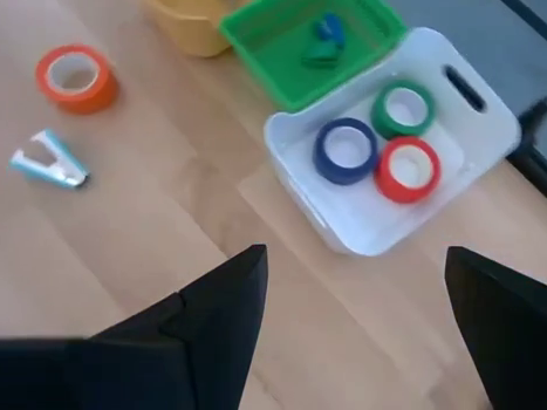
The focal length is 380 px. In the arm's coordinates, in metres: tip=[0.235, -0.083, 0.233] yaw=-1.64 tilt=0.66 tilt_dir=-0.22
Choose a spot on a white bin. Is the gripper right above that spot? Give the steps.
White bin: pixel (362, 223)
Going straight down, the gripper lands at: (304, 296)
Error right in the image ≈ 0.054 m
Error up in the image ≈ 0.070 m
Image right, in the arm's axes = (cos(yaw), sin(yaw)) = (cos(-1.64), sin(-1.64)) = (-0.069, -0.998)
Image up, in the arm's axes = (-sin(yaw), cos(yaw)) = (0.998, -0.069)
Move = error right × image right + error up × image up = 0.054 × (-0.069, -0.998) + 0.070 × (0.998, -0.069) = (0.066, -0.059) m
Goal = tip + move = (0.235, -0.083) + (0.066, -0.059) = (0.301, -0.142) m
Length of the move = √(0.066² + (-0.059)²) = 0.089 m
Lined up (within 0.02 m)? 0.089 ≥ 0.02, so no
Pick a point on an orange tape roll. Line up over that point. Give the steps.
Orange tape roll: pixel (75, 77)
Going straight down, the gripper lands at: (304, 296)
Error right in the image ≈ -0.231 m
Error up in the image ≈ 0.206 m
Image right, in the arm's axes = (cos(yaw), sin(yaw)) = (cos(-1.64), sin(-1.64)) = (-0.069, -0.998)
Image up, in the arm's axes = (-sin(yaw), cos(yaw)) = (0.998, -0.069)
Move = error right × image right + error up × image up = -0.231 × (-0.069, -0.998) + 0.206 × (0.998, -0.069) = (0.222, 0.216) m
Goal = tip + move = (0.235, -0.083) + (0.222, 0.216) = (0.457, 0.133) m
Length of the move = √(0.222² + 0.216²) = 0.310 m
Lined up before moving (within 0.02 m)? 0.310 ≥ 0.02, so no
